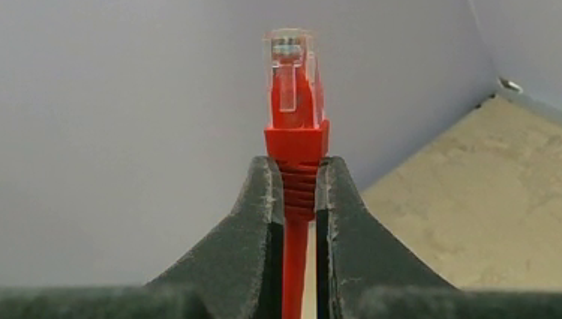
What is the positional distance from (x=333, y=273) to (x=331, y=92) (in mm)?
856

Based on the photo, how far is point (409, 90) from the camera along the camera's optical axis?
980 millimetres

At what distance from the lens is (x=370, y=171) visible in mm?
1007

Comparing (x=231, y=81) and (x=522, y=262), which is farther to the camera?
(x=231, y=81)

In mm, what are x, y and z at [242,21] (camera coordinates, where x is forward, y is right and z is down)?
(841, -51, -180)

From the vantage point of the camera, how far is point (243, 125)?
0.902 metres

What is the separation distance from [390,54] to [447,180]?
0.659ft

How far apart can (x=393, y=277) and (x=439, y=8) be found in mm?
922

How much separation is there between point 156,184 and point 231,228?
805 mm

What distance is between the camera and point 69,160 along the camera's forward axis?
2.733ft

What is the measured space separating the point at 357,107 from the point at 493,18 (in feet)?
0.785

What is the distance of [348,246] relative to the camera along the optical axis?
9.3 cm

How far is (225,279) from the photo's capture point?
0.271 ft

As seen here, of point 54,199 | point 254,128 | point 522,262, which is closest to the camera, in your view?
point 522,262

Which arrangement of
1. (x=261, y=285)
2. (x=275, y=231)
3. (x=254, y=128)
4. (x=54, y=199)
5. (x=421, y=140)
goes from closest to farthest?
(x=261, y=285), (x=275, y=231), (x=54, y=199), (x=254, y=128), (x=421, y=140)

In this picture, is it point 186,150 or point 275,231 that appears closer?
point 275,231

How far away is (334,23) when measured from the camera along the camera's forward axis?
891 mm

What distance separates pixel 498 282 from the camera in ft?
2.399

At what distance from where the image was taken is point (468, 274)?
0.761 metres

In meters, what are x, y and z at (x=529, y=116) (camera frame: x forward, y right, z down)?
(0.915, 0.356, -0.062)

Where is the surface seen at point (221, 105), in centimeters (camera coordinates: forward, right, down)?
(87.8, -8.0, -7.3)

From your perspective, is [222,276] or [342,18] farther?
[342,18]

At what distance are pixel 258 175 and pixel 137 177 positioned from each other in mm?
772
